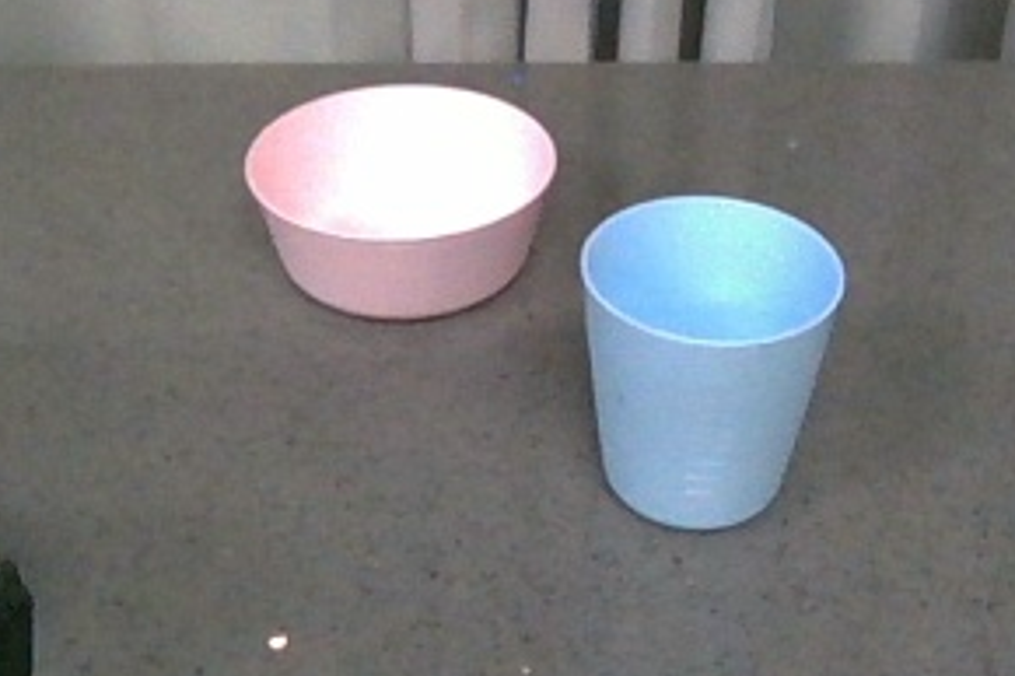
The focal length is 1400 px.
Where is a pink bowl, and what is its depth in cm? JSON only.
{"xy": [397, 190], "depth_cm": 59.5}
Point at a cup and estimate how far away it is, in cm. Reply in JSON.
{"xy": [715, 292], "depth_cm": 44.7}
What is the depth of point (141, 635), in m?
0.395
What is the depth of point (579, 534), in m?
0.430
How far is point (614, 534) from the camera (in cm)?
43.0
